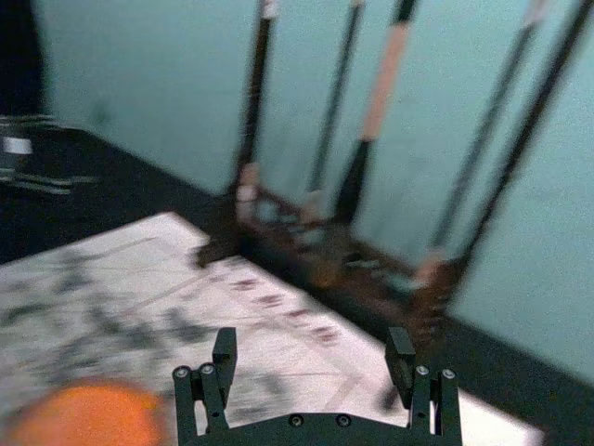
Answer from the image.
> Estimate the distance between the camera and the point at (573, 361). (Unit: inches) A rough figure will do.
15
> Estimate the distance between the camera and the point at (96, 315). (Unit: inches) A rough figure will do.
13
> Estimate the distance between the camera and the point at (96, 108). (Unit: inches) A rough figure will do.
29
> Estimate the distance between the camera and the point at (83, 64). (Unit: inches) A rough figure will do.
28
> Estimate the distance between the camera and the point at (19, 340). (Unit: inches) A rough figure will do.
12
